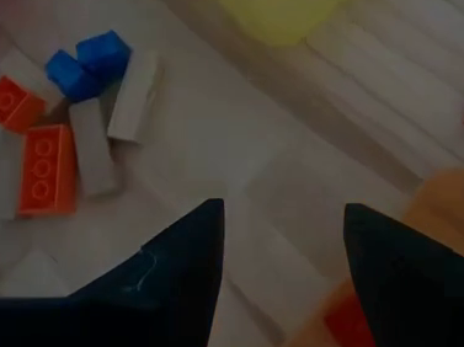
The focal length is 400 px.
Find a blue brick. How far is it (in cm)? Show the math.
Pixel: (81, 87)
Endpoints: (62, 91), (82, 68)
Span in pixels = √((82 - 62)² + (91 - 68)²) = 30 px
True span ≈ 2.3 cm
Depth = focal length · true span / span in pixels = 400 · 2.3 / 30 = 30.7 cm
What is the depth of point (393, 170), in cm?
27.6
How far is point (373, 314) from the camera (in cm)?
8.7
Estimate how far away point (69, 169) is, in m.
0.300
